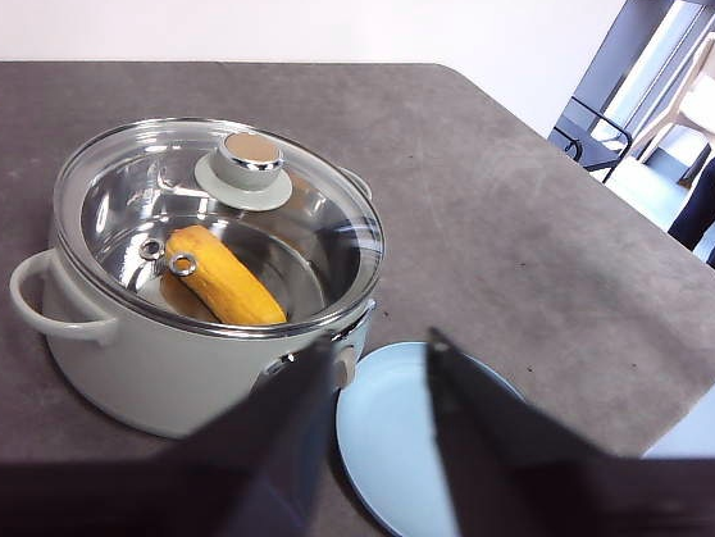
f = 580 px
the yellow-orange corn lateral side vs the fingertips: left
the sage-green steamer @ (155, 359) lateral side vs the fingertips: left
finger alignment to the light-blue plate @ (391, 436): right 0.8 cm, then down 25.9 cm
the light-blue plate forward separation from the gripper tips along the approach axis: 28.0 cm
end effector approach distance the yellow-orange corn: 29.3 cm
the sage-green steamer offset from the jaw tips along pointing direction: 19.6 cm
the sage-green steamer vertical alignment error from the tool axis, hand camera: down 13.0 cm
